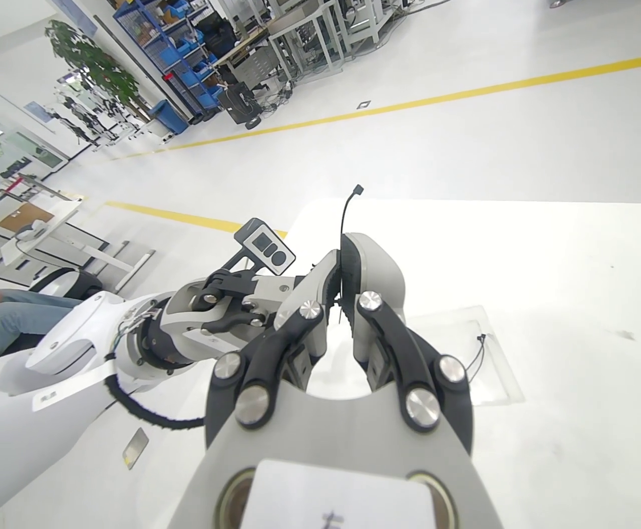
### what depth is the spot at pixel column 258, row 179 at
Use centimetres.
229.8 centimetres

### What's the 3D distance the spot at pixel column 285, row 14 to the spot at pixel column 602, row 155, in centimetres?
371.5 centimetres

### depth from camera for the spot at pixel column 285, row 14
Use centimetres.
289.4 centimetres

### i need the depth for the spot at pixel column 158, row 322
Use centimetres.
17.8 centimetres

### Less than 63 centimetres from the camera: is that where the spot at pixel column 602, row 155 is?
nope

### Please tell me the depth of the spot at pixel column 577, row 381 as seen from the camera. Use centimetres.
22.4 centimetres

